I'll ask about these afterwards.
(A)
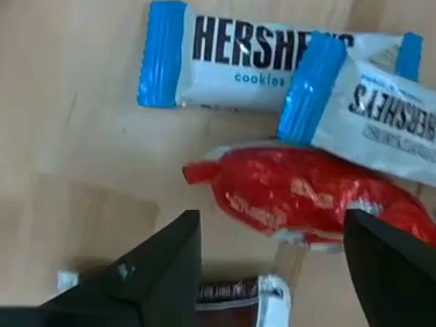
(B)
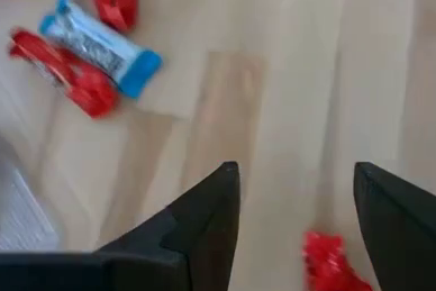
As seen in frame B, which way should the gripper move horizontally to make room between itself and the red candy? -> left
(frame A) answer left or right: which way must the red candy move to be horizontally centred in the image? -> left
